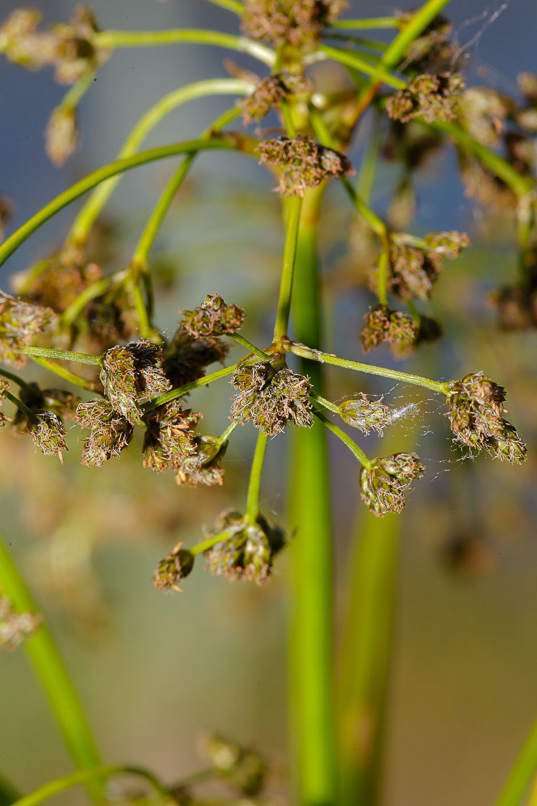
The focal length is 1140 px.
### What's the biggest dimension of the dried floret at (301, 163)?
Approximately 0.4 inches

